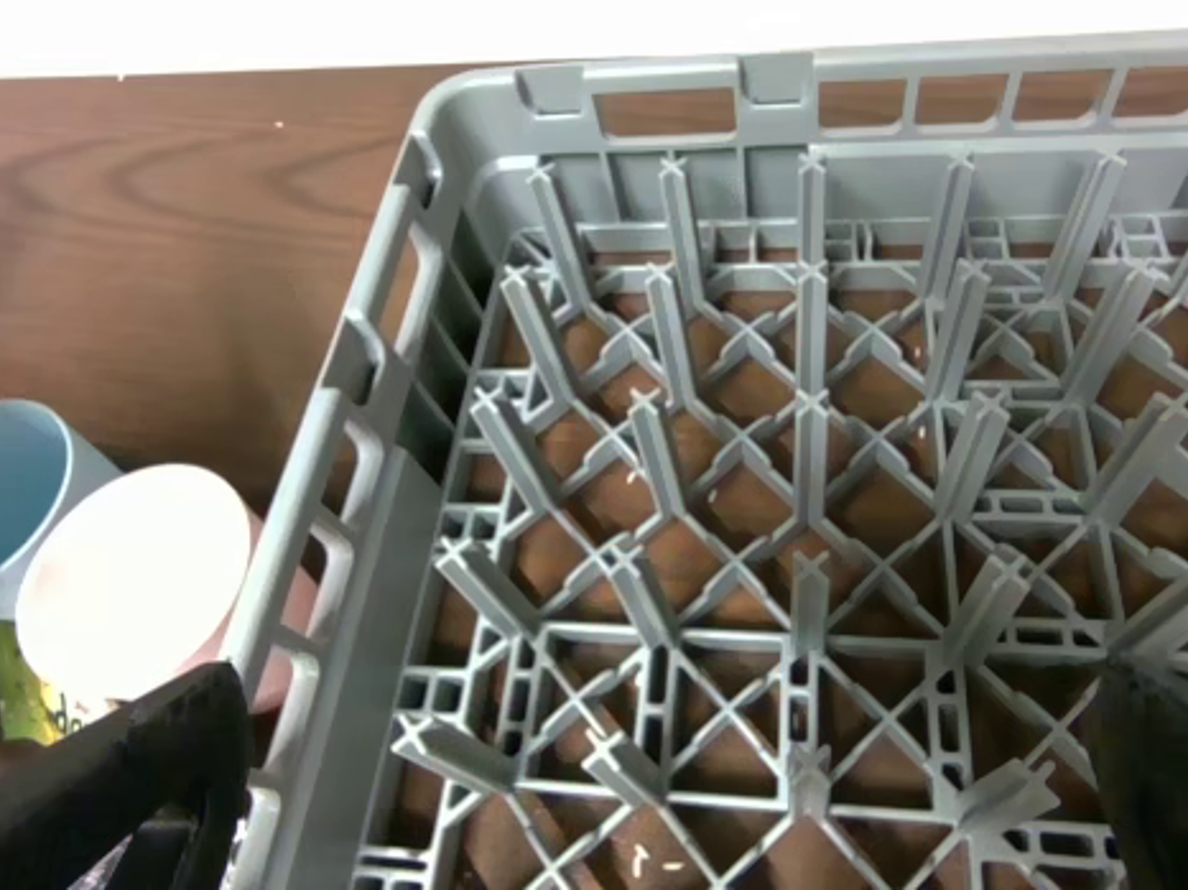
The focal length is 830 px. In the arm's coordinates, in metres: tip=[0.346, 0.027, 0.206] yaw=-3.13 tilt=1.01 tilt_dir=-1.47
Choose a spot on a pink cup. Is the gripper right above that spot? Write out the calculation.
Pink cup: pixel (131, 585)
Spot straight below the gripper: (759, 876)
Error right in the picture ≈ -0.192 m
Error up in the picture ≈ 0.076 m
Picture right, in the arm's axes = (cos(yaw), sin(yaw)) = (cos(-3.13), sin(-3.13)) = (-1.000, -0.012)
Picture up, in the arm's axes = (-sin(yaw), cos(yaw)) = (0.012, -1.000)
Move = error right · picture right + error up · picture up = -0.192 · (-1.000, -0.012) + 0.076 · (0.012, -1.000) = (0.193, -0.074) m
Target = tip + move = (0.346, 0.027) + (0.193, -0.074) = (0.539, -0.047) m
Length of the move = √(0.193² + (-0.074)²) = 0.207 m
Lined up (within 0.02 m)? 0.207 ≥ 0.02, so no
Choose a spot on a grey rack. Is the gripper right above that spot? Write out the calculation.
Grey rack: pixel (557, 251)
Spot straight below the gripper: (759, 876)
Error right in the picture ≈ -0.076 m
Error up in the picture ≈ 0.244 m
Picture right, in the arm's axes = (cos(yaw), sin(yaw)) = (cos(-3.13), sin(-3.13)) = (-1.000, -0.012)
Picture up, in the arm's axes = (-sin(yaw), cos(yaw)) = (0.012, -1.000)
Move = error right · picture right + error up · picture up = -0.076 · (-1.000, -0.012) + 0.244 · (0.012, -1.000) = (0.079, -0.243) m
Target = tip + move = (0.346, 0.027) + (0.079, -0.243) = (0.425, -0.216) m
Length of the move = √(0.079² + (-0.243)²) = 0.256 m
Lined up (within 0.02 m)? 0.256 ≥ 0.02, so no
